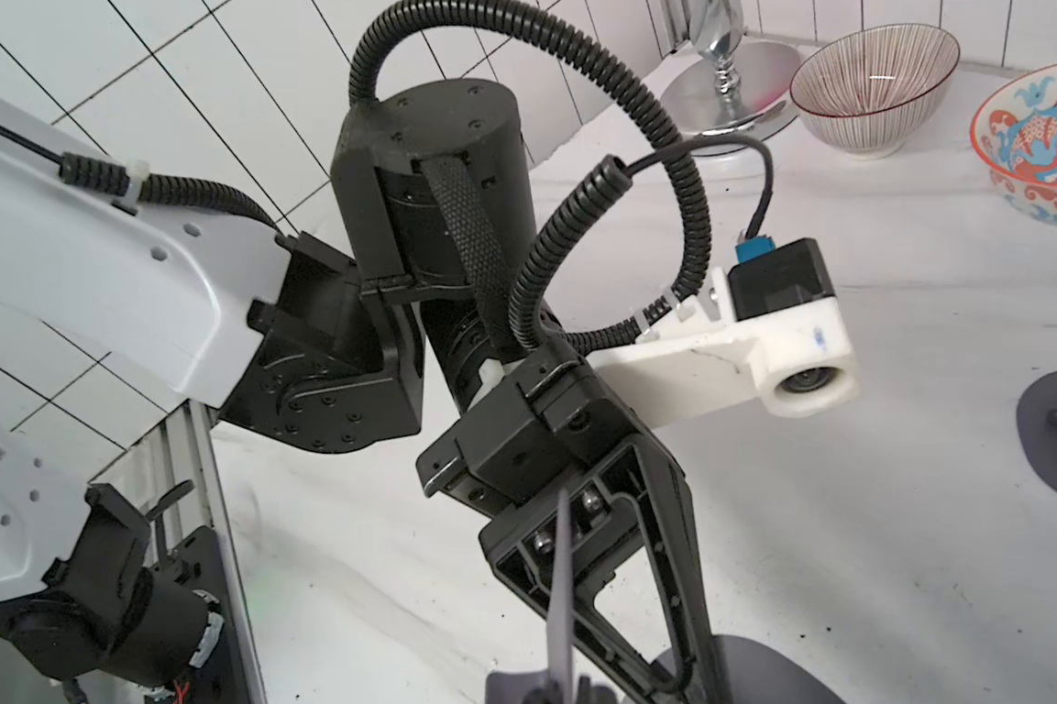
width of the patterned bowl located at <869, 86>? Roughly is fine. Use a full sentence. From the image, the width of the patterned bowl located at <869, 86> is estimated at 13 centimeters.
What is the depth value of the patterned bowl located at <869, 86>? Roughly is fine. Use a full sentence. From the viewpoint of this photo, the patterned bowl located at <869, 86> is 52 centimeters away.
